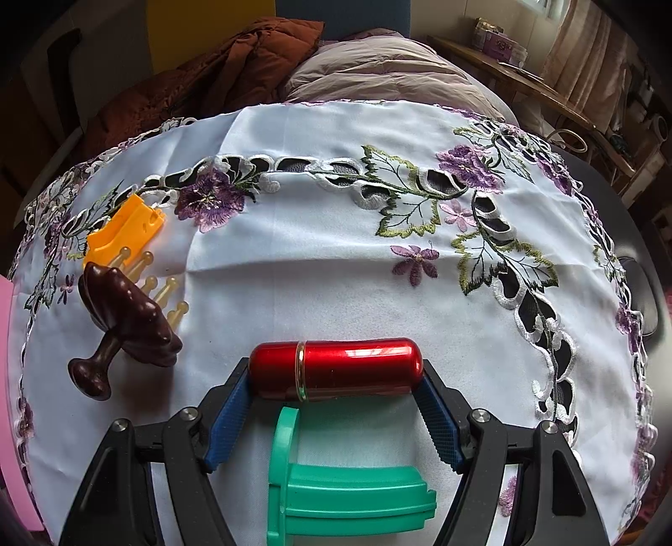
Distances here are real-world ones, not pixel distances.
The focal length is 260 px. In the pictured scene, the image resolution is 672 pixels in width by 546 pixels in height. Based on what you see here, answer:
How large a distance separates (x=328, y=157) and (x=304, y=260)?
0.094 m

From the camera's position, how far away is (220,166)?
16.7cm

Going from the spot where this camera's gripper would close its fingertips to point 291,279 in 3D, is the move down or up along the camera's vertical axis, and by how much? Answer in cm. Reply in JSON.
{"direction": "up", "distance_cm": 4.4}

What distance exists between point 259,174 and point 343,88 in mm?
255

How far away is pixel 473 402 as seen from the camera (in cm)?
11.0

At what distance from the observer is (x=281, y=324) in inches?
4.97

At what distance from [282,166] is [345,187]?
5.2 cm

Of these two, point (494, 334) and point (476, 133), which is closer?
point (494, 334)

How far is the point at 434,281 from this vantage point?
0.450ft

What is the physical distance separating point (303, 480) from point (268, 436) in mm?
37

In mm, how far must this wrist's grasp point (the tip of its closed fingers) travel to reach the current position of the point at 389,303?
42

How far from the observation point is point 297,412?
9.3 centimetres

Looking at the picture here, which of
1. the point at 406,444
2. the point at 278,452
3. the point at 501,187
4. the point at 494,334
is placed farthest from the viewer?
the point at 501,187

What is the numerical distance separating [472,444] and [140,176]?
0.299 meters

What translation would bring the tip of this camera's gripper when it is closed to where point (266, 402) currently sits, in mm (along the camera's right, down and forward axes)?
(-33, 14, -19)

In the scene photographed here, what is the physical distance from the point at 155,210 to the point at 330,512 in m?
0.208

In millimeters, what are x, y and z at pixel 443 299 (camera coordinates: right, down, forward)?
(60, 3, 133)

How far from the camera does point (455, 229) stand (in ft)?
0.502

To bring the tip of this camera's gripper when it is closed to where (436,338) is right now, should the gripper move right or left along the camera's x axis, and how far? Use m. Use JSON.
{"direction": "right", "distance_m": 0.051}

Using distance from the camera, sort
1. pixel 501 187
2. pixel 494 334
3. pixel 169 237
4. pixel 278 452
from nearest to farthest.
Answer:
pixel 278 452, pixel 494 334, pixel 169 237, pixel 501 187

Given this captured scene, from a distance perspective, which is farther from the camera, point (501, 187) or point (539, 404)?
point (501, 187)

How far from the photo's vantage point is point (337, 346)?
0.348 ft

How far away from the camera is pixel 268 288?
13.3 centimetres

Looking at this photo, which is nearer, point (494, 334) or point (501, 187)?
point (494, 334)

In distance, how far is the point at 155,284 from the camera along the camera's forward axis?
13.1 centimetres

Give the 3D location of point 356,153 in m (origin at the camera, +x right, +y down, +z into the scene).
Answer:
(0.018, -0.111, 0.181)

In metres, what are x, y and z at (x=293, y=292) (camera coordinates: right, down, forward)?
(-0.021, -0.001, 0.133)
